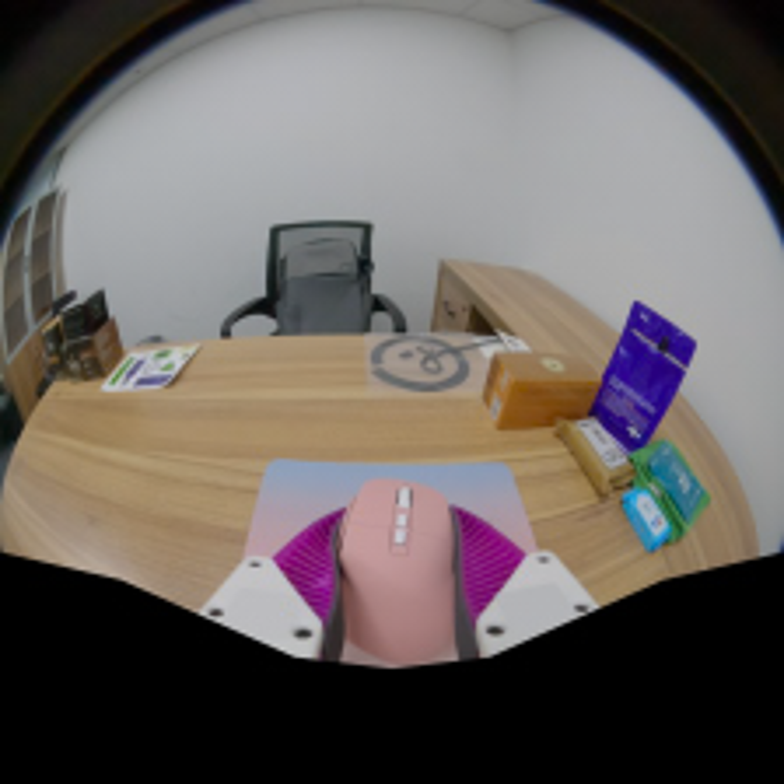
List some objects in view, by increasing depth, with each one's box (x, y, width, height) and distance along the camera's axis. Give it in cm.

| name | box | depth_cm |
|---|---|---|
| blue pink mouse pad | [245, 458, 291, 98] | 27.6 |
| purple pouch | [592, 301, 104, 151] | 31.2 |
| brown snack package | [556, 416, 78, 81] | 31.9 |
| brown cardboard box | [483, 354, 119, 76] | 34.7 |
| white green booklet | [102, 343, 98, 49] | 44.5 |
| black office chair | [220, 220, 186, 120] | 104.4 |
| wooden cabinet | [430, 262, 64, 74] | 106.0 |

